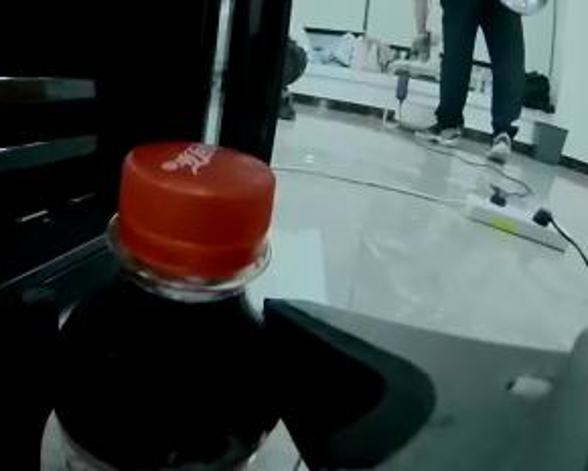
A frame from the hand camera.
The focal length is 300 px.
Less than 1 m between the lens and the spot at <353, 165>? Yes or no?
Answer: yes
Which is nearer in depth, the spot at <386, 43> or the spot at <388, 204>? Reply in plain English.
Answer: Pretty sure it's the spot at <388, 204>.
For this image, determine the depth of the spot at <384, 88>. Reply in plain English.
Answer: Roughly 2.63 m.
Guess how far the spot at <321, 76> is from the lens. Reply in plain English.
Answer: Around 2.68 m.
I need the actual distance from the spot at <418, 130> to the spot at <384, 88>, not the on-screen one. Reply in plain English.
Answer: Straight line: 0.78 m.
